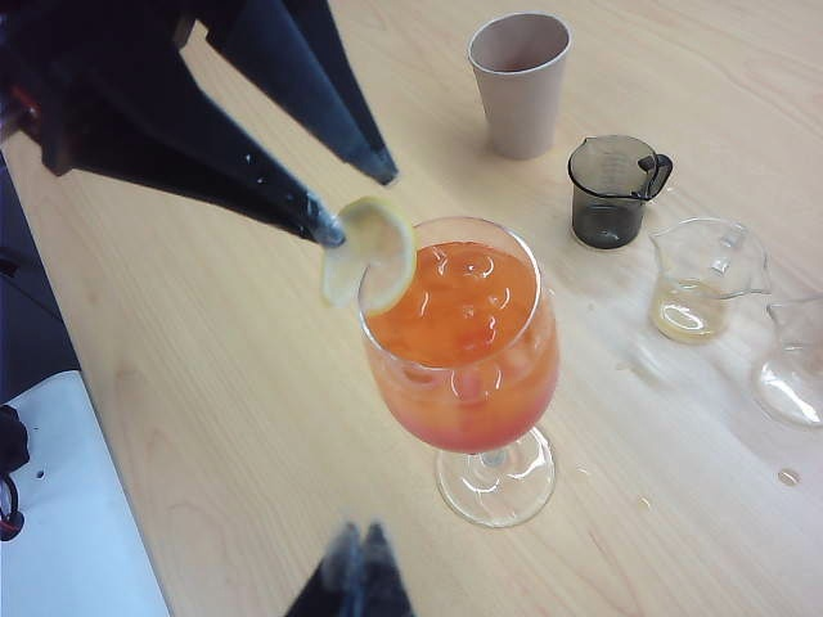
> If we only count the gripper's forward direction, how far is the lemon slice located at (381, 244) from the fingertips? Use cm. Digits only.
12.6
